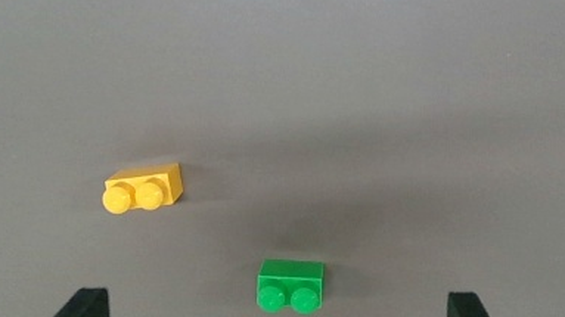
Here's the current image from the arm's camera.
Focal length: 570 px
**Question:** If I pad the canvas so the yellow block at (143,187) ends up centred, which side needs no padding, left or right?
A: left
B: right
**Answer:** B

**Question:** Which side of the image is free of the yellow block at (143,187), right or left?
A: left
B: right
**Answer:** B

